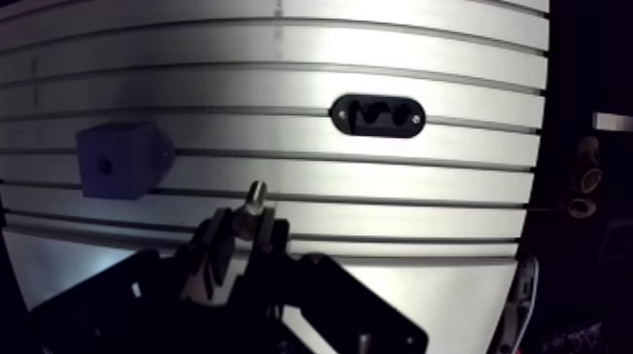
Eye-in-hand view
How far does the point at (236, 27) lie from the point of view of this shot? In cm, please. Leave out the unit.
36.9
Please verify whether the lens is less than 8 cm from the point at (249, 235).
no
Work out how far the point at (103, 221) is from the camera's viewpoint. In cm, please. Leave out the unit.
44.2
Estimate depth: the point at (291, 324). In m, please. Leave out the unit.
0.454
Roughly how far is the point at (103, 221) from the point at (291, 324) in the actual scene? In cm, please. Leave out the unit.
29.6
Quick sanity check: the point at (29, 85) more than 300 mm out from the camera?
yes
